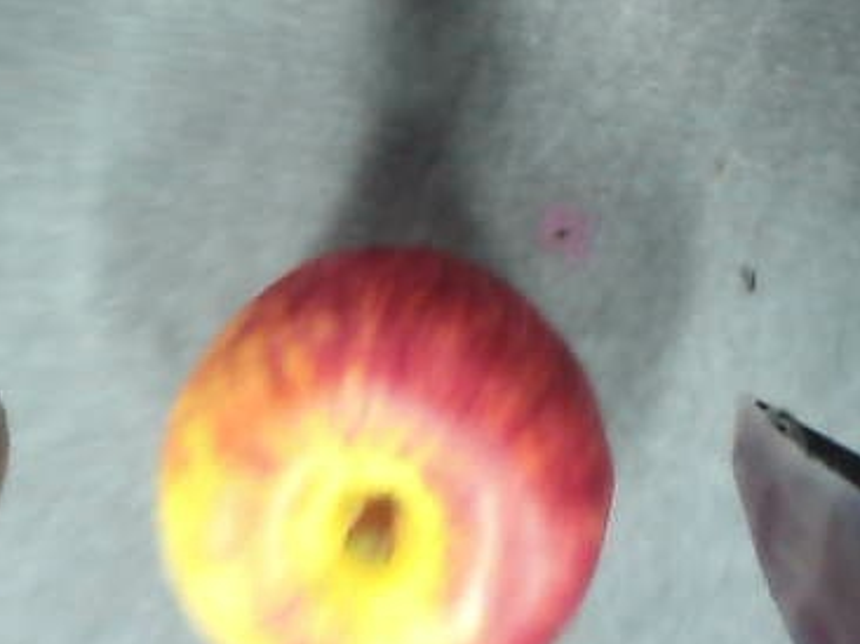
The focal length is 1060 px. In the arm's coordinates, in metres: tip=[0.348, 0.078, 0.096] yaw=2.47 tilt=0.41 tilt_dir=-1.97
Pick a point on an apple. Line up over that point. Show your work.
Apple: pixel (381, 480)
Going straight down, the gripper lands at: (406, 401)
Error right in the image ≈ -0.003 m
Error up in the image ≈ -0.012 m
Image right, in the arm's axes = (cos(yaw), sin(yaw)) = (cos(2.47), sin(2.47)) = (-0.783, 0.622)
Image up, in the arm's axes = (-sin(yaw), cos(yaw)) = (-0.622, -0.783)
Move = error right × image right + error up × image up = -0.003 × (-0.783, 0.622) + (-0.012) × (-0.622, -0.783) = (0.010, 0.008) m
Goal = tip + move = (0.348, 0.078) + (0.010, 0.008) = (0.358, 0.086) m
Distance to move = √(0.010² + 0.008²) = 0.013 m
Lined up already (within 0.02 m)? 0.013 < 0.02, so yes
